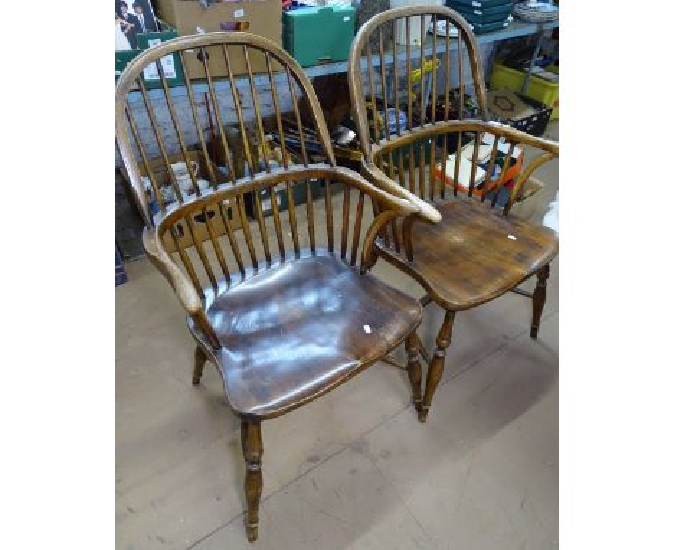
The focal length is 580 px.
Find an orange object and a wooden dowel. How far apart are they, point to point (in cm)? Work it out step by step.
Orange object: at (491, 183), depth ≈ 210.2 cm
Wooden dowel: at (177, 130), depth ≈ 126.6 cm
Gap in the image plane ≈ 91.1 cm
Depth gap = 210.2 − 126.6 = 83.6 cm
Straight-line distance = √(gap in the image plane² + depth gap²) = √(91.1² + 83.6²) = 123.6 cm
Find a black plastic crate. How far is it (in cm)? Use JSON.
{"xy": [532, 120], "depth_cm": 265.3}
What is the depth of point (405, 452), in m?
1.51
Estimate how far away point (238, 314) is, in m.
1.33
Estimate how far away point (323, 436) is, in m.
1.54
